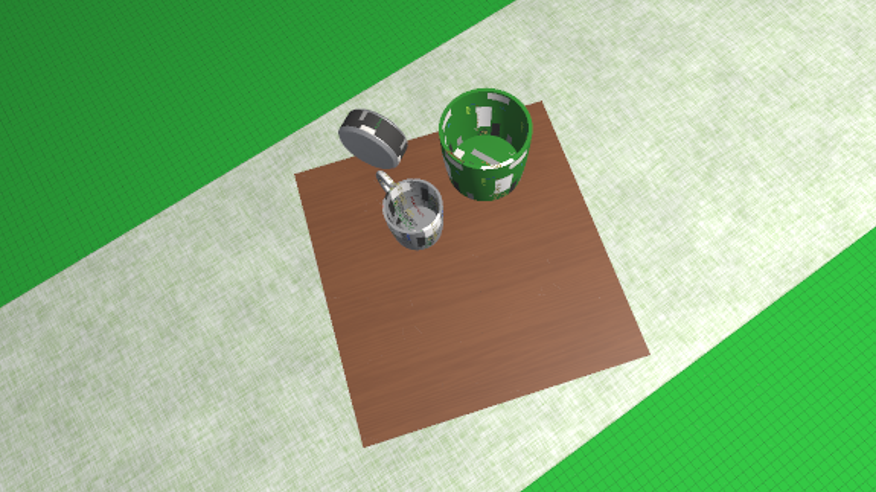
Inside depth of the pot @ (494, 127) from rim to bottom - 90 mm
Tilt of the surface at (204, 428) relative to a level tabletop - 0°
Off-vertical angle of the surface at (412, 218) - 89°
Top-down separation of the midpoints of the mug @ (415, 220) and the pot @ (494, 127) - 121 mm
